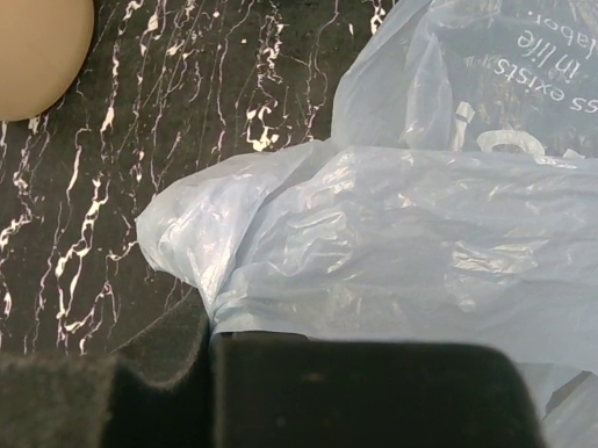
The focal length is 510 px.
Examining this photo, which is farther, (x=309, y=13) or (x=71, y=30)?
(x=71, y=30)

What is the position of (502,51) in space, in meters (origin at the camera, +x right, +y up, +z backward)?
(0.108, 0.092, -0.276)

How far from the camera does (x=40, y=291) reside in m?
0.510

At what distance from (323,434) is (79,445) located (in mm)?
15

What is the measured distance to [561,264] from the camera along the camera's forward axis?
0.719 ft

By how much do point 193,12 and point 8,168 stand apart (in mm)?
293

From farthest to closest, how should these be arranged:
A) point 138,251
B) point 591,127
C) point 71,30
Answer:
point 71,30
point 138,251
point 591,127

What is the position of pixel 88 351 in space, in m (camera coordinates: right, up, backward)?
(-0.202, -0.122, -0.468)

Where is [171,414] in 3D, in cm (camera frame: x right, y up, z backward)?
(-1.2, -1.8, -4.7)

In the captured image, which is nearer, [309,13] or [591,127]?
[591,127]

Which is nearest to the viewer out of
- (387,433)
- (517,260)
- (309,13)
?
(387,433)

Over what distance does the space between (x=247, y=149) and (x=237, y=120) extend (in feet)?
0.100

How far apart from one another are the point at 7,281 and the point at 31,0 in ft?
0.978

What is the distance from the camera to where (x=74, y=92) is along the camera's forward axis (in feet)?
1.769

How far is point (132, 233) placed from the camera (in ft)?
1.538

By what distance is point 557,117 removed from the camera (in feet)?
0.870

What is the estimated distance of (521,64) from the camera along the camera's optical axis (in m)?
0.273

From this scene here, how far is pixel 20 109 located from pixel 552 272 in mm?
540

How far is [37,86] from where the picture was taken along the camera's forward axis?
51.1 cm

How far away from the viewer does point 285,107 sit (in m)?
0.423

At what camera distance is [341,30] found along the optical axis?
413mm

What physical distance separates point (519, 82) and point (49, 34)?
1.446 feet

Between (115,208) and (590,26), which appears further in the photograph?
(115,208)
